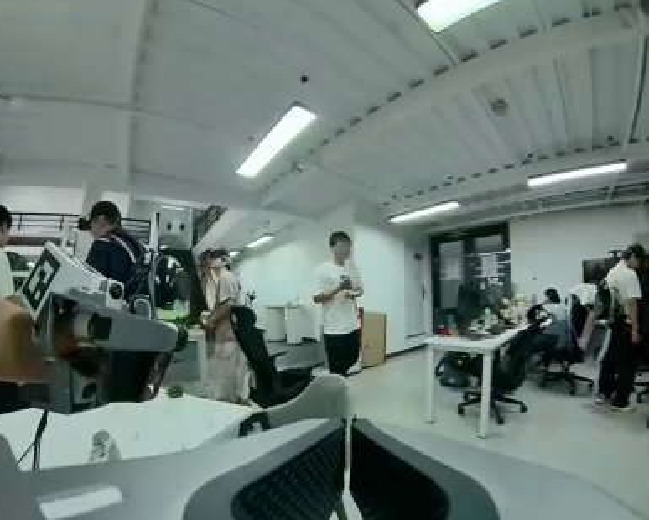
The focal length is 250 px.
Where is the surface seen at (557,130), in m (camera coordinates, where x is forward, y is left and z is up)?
(2.018, -2.475, 1.529)

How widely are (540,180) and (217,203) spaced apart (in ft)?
14.588

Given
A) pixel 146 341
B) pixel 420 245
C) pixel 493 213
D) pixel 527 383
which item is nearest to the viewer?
pixel 146 341

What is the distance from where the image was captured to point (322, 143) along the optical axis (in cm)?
285.8

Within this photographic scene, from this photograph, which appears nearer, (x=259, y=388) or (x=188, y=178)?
(x=259, y=388)

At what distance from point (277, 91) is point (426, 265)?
4.354m

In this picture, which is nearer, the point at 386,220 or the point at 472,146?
the point at 472,146

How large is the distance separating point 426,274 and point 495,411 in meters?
3.711

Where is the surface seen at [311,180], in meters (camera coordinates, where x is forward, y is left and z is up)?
(3.721, 0.203, 1.171)

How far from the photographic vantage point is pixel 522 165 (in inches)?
112.07

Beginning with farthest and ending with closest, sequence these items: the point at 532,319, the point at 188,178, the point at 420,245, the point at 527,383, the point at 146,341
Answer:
the point at 420,245
the point at 188,178
the point at 527,383
the point at 532,319
the point at 146,341

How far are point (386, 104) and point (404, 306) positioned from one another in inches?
140.34

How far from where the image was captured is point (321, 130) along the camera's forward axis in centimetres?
262.5

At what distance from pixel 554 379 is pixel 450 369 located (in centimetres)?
135.6

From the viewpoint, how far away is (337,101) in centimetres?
219.6

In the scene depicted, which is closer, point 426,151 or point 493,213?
point 426,151

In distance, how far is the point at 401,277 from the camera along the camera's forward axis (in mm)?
4726

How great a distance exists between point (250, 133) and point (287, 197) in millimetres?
1702

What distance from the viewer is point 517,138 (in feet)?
7.691

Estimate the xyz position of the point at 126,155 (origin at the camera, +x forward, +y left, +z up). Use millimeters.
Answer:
(2464, 2232, 1233)

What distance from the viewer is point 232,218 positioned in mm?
4912

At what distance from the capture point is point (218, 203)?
12.755 ft

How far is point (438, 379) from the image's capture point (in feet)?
9.192
